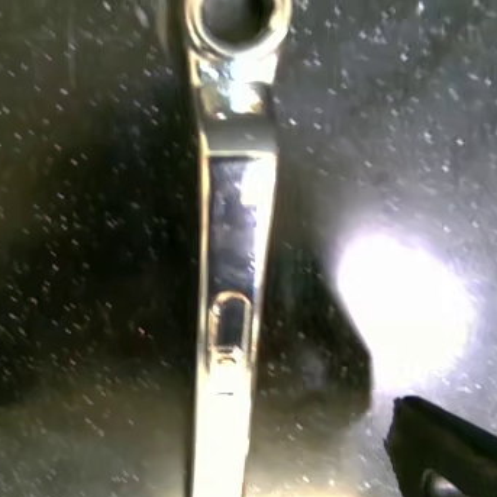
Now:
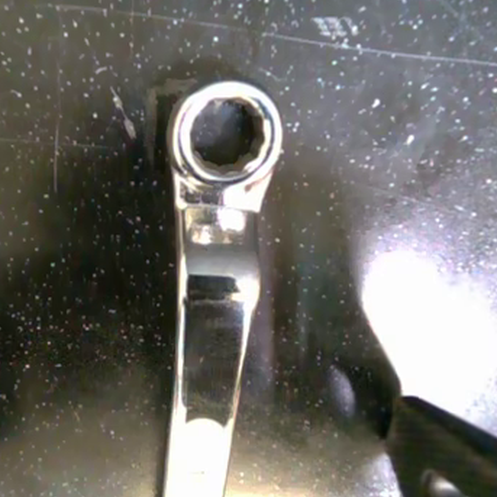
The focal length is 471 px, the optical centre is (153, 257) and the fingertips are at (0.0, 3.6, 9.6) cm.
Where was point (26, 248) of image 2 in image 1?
[48, 146]
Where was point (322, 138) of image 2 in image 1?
[331, 13]
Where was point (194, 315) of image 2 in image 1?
[218, 182]
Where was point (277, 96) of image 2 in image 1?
out of view
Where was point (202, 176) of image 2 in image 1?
[217, 50]
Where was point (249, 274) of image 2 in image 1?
[268, 145]
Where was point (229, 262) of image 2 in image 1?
[248, 132]
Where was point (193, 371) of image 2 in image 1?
[219, 240]
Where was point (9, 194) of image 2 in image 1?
[28, 93]
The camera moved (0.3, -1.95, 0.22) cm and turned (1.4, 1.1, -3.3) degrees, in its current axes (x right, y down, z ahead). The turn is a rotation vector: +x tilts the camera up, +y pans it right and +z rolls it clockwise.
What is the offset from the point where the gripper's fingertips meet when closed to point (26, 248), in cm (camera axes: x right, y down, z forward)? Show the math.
In image 1: (48, 146)
Lens distortion: small
With the camera's turn undone = (48, 146) rotated by (-1.4, -1.1, 3.3) degrees = (45, 152)
Shift in y = 152 − 248 = -96 px
Pixels from centre = 152 − 257 = -105 px
Depth = (focal length × move down − pixels from centre × move ahead) ÷ shift = (471 × (-1.95) − (-105) × 0.22) ÷ (-96) = (-918.45 − (-23.1)) ÷ (-96) = -895.35 ÷ (-96) = 9.3 cm
Right of the camera = (x − centre x) × depth ÷ focal length = (26 − 153) × 9.3 ÷ 471 = -2.5 cm
Down from the camera = (y − centre y) × depth ÷ focal length = (248 − 257) × 9.3 ÷ 471 = -0.2 cm
Offset = (right, down, depth) − fingertips = (-2.5, -0.2, 9.3) − (0.0, 3.6, 9.6) = (-2.5, -3.8, -0.3) cm
Would the fingertips close on that exact spot? no
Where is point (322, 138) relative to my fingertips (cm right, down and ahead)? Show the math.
In image 1: (331, 13)
Lens distortion: small
With the camera's turn undone = (331, 13) rotated by (-1.4, -1.1, 3.3) degrees = (332, 39)
Shift in y = 39 − 138 = -99 px
Pixels from centre = 39 − 257 = -218 px
Depth = (focal length × move down − pixels from centre × move ahead) ÷ shift = (471 × (-1.95) − (-218) × 0.22) ÷ (-99) = (-918.45 − (-47.96)) ÷ (-99) = -870.49 ÷ (-99) = 8.8 cm
Right of the camera = (x − centre x) × depth ÷ focal length = (322 − 153) × 8.8 ÷ 471 = 3.2 cm
Down from the camera = (y − centre y) × depth ÷ focal length = (138 − 257) × 8.8 ÷ 471 = -2.2 cm
Offset = (right, down, depth) − fingertips = (3.2, -2.2, 8.8) − (0.0, 3.6, 9.6) = (3.2, -5.8, -0.8) cm
Would the fingertips close on that exact spot? no
